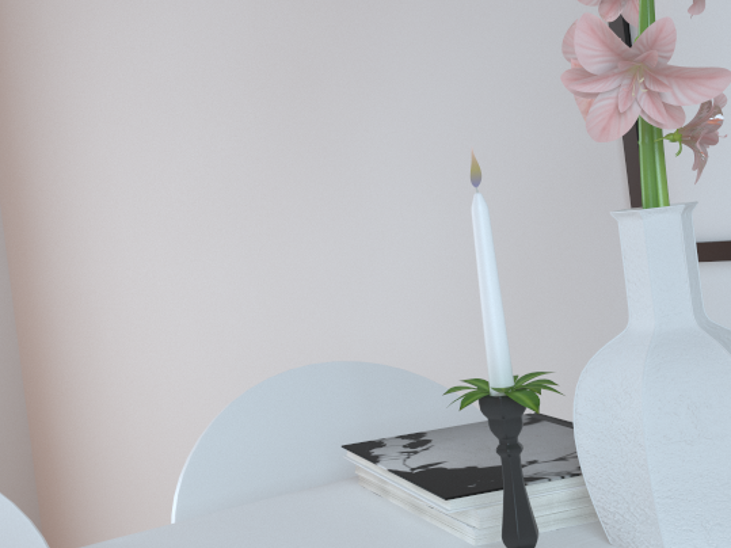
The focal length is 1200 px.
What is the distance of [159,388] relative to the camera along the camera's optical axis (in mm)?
2547

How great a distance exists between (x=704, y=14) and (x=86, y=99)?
1.70 metres

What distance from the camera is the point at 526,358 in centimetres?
160

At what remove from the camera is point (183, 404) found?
8.06 ft

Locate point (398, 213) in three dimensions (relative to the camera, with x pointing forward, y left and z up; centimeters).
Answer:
(178, -5, 9)

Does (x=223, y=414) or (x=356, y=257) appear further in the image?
(x=356, y=257)

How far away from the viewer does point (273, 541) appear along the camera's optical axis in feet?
3.28

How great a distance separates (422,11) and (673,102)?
0.92m

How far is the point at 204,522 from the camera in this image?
109 centimetres

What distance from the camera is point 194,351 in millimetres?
2385

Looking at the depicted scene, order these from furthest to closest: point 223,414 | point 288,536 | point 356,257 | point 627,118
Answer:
point 356,257 > point 223,414 > point 288,536 > point 627,118

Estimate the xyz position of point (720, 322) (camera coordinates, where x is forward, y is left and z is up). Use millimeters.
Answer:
(1346, -378, -51)

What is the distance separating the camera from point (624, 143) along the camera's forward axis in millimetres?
1395

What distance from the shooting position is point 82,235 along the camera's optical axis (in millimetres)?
2792

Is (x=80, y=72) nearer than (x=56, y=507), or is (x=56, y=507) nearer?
(x=80, y=72)

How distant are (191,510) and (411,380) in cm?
31

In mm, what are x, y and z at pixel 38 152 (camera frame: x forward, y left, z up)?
(2960, 824, 306)

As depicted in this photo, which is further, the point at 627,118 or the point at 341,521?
the point at 341,521

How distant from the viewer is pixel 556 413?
157 centimetres

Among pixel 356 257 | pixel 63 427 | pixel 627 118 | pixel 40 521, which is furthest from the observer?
pixel 40 521

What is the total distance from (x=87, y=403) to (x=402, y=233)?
1.39 m

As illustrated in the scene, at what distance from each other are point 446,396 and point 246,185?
0.85 metres

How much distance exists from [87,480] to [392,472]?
209 cm
